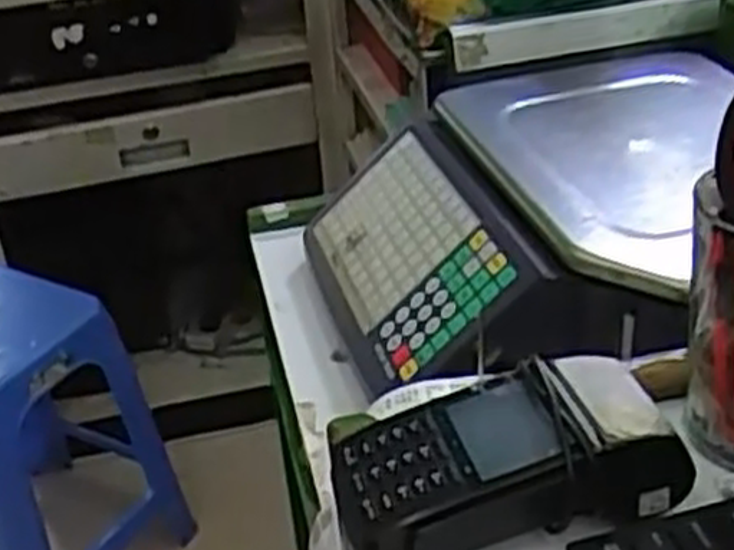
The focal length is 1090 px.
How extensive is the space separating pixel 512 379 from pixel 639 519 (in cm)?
8.8

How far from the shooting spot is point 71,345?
4.907 feet

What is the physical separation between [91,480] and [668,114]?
1269 millimetres

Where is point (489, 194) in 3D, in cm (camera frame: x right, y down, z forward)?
(9.1, -6.0, 81.7)

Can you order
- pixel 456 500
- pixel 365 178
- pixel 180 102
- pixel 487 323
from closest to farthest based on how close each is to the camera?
pixel 456 500, pixel 487 323, pixel 365 178, pixel 180 102

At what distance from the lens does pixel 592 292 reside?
28.37 inches

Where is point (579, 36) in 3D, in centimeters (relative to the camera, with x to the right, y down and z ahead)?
(20.6, -23.2, 106.9)

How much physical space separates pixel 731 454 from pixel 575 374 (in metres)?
0.087

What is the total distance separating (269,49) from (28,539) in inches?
31.71

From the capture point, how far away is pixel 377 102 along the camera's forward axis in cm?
143.1

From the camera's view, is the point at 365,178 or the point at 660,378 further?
the point at 365,178

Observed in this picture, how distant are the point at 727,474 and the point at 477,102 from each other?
517 millimetres

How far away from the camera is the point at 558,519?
1.652ft

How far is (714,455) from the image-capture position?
21.78 inches

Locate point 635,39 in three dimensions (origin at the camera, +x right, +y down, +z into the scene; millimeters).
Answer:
(259, -228, 1066)

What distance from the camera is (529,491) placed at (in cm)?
48.7

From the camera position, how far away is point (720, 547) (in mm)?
487

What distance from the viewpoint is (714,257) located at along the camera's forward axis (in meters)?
0.497

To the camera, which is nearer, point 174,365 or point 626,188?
point 626,188

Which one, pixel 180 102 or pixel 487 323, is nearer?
pixel 487 323

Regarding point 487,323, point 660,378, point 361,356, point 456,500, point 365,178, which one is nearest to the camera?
point 456,500

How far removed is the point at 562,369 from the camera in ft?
1.762

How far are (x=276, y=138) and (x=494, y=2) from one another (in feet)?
2.121
